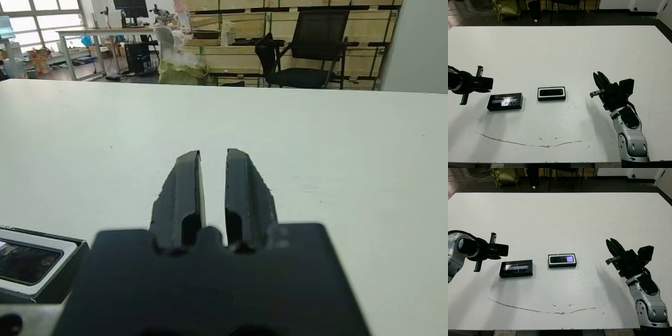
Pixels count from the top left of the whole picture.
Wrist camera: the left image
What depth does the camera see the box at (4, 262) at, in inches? About 6.9 inches from the camera.
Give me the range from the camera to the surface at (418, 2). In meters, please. It's roughly 2.096 meters from the lens.
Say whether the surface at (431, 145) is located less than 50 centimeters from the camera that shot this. yes
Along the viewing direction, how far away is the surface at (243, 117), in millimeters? 464 millimeters.
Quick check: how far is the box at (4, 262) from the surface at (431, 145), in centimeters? The distance is about 47.6 centimeters.
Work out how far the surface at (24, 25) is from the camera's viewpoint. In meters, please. I'd say 3.914 meters.
